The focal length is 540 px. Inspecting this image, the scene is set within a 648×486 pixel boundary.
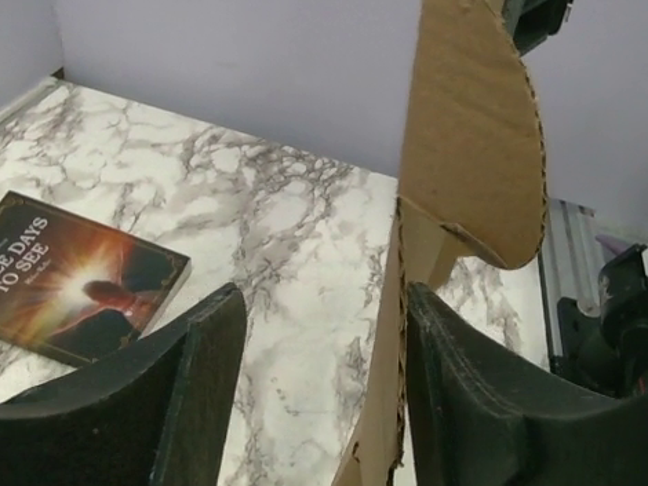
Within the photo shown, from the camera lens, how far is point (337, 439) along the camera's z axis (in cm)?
47.0

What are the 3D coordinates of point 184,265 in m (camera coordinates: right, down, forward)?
(-0.141, 0.022, 0.555)

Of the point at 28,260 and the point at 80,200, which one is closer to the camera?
the point at 28,260

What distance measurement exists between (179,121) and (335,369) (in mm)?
442

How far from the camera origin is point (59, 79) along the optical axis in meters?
0.833

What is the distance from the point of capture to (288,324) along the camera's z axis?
1.809ft

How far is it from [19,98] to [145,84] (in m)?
0.168

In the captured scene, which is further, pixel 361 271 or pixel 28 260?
pixel 361 271

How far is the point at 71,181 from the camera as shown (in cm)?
64.4

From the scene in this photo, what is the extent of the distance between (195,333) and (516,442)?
72 mm

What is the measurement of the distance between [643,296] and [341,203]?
370 millimetres

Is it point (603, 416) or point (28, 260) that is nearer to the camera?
point (603, 416)

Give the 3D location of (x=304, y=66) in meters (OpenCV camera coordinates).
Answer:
(-0.027, -0.242, 0.736)

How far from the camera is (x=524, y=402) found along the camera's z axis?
0.068m

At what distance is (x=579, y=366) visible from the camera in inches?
21.99

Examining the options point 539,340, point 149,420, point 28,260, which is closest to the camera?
point 149,420

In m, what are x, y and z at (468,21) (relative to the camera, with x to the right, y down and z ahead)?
(0.028, -0.043, 0.103)

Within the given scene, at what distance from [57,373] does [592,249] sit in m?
0.660

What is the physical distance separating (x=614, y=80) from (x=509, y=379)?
0.697 meters

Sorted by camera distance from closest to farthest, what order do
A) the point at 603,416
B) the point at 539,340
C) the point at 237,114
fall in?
the point at 603,416 → the point at 539,340 → the point at 237,114

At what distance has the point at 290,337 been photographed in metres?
0.539

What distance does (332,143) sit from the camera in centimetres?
80.4

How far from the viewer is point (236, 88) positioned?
784 mm
